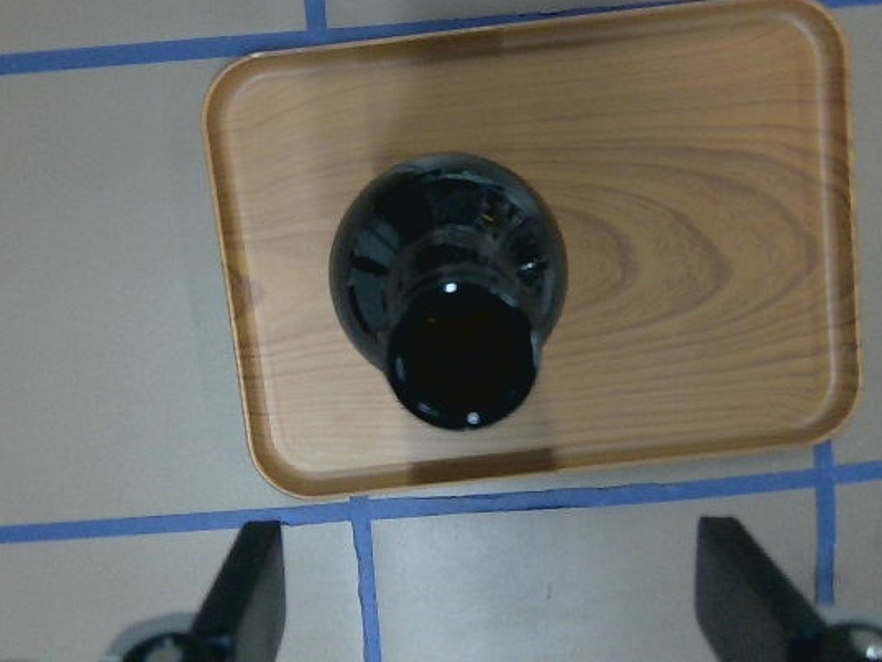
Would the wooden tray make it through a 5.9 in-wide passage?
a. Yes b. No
b.
